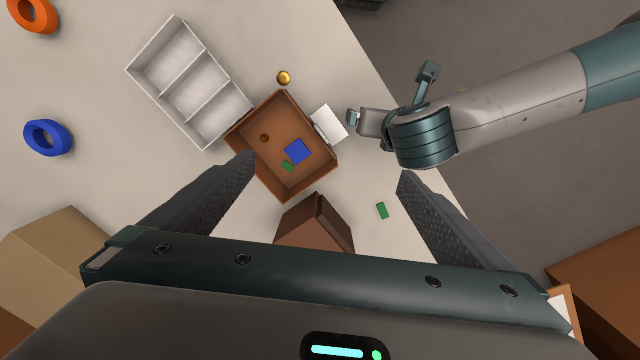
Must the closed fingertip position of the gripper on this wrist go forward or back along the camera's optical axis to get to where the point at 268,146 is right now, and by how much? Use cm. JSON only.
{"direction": "forward", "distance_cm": 37.7}

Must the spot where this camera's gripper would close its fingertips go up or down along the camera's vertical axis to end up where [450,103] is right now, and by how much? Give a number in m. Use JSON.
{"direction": "up", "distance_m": 0.080}

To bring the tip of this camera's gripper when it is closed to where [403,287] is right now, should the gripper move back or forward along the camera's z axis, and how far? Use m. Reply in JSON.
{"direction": "back", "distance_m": 0.140}

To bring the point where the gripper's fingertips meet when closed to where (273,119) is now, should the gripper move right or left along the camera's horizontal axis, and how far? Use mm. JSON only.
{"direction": "left", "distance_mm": 118}

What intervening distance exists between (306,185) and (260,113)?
8.07 inches

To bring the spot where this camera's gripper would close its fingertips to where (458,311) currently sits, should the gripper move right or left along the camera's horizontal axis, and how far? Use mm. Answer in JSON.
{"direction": "right", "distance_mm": 31}

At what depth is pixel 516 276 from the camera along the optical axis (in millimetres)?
79

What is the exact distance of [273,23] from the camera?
0.492m

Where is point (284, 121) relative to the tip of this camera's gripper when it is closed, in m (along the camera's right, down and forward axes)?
(-0.092, -0.134, 0.354)

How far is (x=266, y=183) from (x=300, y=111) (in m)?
0.181

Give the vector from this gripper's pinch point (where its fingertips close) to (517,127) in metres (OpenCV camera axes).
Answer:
(0.211, -0.051, 0.049)

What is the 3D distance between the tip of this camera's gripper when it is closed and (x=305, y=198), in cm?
43.2

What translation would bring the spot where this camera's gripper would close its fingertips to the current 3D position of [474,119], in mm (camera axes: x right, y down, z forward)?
(163, -59, 47)

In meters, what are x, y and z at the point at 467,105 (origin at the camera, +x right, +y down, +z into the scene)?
(0.163, -0.082, 0.257)

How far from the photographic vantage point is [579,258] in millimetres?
1557

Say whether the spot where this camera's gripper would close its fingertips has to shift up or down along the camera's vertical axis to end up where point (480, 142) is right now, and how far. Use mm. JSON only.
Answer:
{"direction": "up", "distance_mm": 36}

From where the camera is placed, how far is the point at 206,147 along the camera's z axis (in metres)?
0.543

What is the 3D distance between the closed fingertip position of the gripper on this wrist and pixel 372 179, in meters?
0.424

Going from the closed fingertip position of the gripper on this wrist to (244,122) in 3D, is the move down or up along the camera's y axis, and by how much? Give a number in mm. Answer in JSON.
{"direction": "up", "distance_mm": 120}

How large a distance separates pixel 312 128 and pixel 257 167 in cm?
15.7
